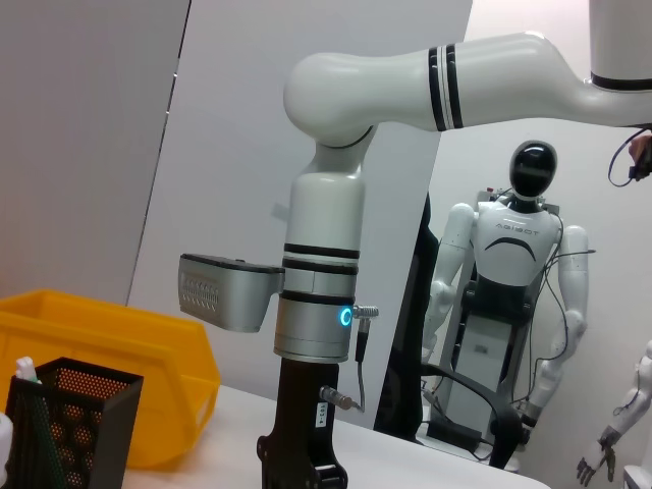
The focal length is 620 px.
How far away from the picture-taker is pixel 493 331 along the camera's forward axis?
247.2 centimetres

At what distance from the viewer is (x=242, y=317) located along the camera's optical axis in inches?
18.32

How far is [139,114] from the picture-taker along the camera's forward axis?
84.3cm

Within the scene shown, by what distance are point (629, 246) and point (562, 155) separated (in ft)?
1.514

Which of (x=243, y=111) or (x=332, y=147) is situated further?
(x=243, y=111)

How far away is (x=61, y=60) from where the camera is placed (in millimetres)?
675

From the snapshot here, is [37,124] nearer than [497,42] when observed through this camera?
No

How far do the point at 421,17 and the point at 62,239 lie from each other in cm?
56.1

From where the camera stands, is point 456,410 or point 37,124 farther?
point 456,410

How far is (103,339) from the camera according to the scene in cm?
55.5

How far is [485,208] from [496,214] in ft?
0.177

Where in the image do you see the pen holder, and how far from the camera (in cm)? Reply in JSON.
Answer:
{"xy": [71, 428], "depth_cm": 43.3}

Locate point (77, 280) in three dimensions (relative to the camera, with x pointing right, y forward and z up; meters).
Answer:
(-0.306, 0.795, -0.043)

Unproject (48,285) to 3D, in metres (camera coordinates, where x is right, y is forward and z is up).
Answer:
(-0.320, 0.741, -0.046)

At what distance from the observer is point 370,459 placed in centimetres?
72.5

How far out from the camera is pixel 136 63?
810mm

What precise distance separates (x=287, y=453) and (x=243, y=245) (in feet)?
1.434

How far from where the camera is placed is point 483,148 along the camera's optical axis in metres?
2.632
